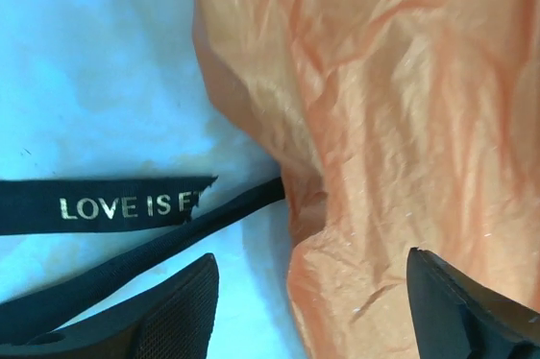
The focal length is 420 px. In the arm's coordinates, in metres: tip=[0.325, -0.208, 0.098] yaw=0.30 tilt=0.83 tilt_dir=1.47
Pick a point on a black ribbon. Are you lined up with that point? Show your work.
Black ribbon: pixel (48, 207)
Spot straight below the gripper: (256, 224)
Offset right in the picture ≈ -0.097 m
Offset up in the picture ≈ 0.014 m
Picture right, in the arm's axes = (cos(yaw), sin(yaw)) = (cos(0.30), sin(0.30)) = (0.955, 0.296)
Picture up, in the arm's axes = (-sin(yaw), cos(yaw)) = (-0.296, 0.955)
Move = offset right × picture right + offset up × picture up = -0.097 × (0.955, 0.296) + 0.014 × (-0.296, 0.955) = (-0.097, -0.015) m
New position = tip + move = (0.325, -0.208) + (-0.097, -0.015) = (0.228, -0.223) m
Distance to move = √((-0.097)² + (-0.015)²) = 0.098 m
Lined up (within 0.02 m)? 0.098 ≥ 0.02, so no
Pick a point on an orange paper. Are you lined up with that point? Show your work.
Orange paper: pixel (404, 121)
Spot straight below the gripper: (256, 224)
Offset right in the picture ≈ 0.071 m
Offset up in the picture ≈ 0.056 m
Picture right, in the arm's axes = (cos(yaw), sin(yaw)) = (cos(0.30), sin(0.30)) = (0.955, 0.296)
Picture up, in the arm's axes = (-sin(yaw), cos(yaw)) = (-0.296, 0.955)
Move = offset right × picture right + offset up × picture up = 0.071 × (0.955, 0.296) + 0.056 × (-0.296, 0.955) = (0.051, 0.074) m
New position = tip + move = (0.325, -0.208) + (0.051, 0.074) = (0.376, -0.134) m
Distance to move = √(0.051² + 0.074²) = 0.090 m
Lined up (within 0.02 m)? 0.090 ≥ 0.02, so no
